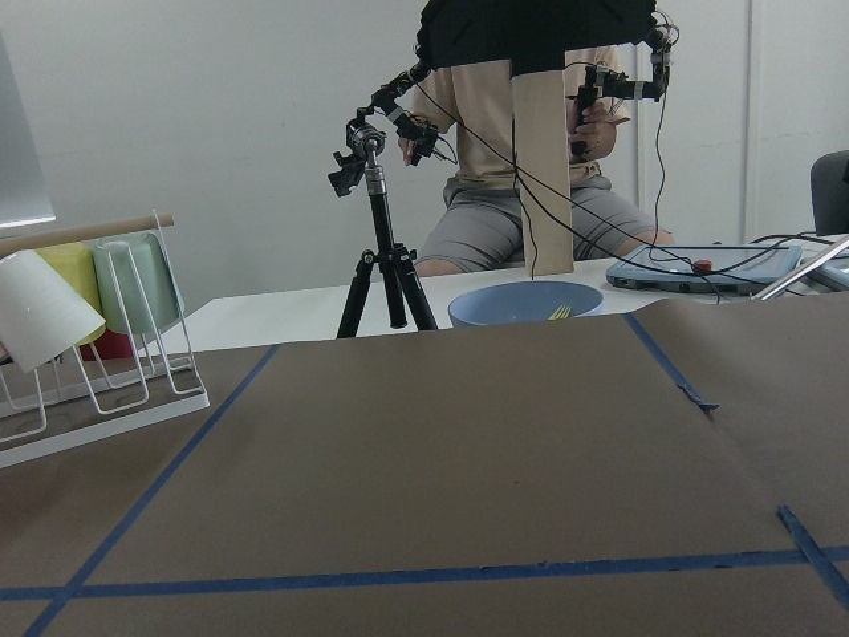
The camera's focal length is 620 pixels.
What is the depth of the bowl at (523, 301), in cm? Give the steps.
Physical span ≈ 19.7 cm
Edges: (448, 308), (601, 294)
Span in the image = sqrt((601 - 448)^2 + (308 - 294)^2) = 154 px
Distance from the camera = focal length * physical span / span in the image = 620 * 19.7 / 154 = 79.3 cm
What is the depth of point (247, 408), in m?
0.561
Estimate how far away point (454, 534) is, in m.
0.356
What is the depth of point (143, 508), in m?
0.422
